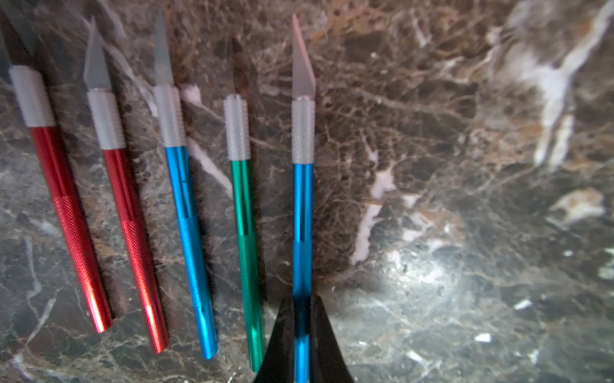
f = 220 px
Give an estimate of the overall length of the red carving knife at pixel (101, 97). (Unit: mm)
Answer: Approximately 130mm.
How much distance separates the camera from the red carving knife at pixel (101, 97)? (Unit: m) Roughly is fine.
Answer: Approximately 0.08m.
